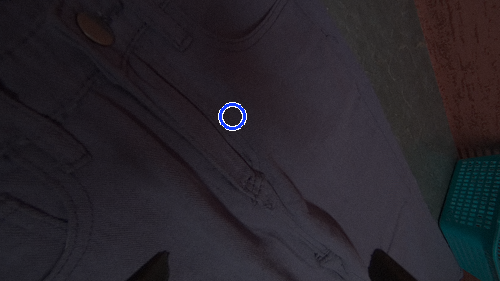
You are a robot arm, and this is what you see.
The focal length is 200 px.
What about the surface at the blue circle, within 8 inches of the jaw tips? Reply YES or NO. YES
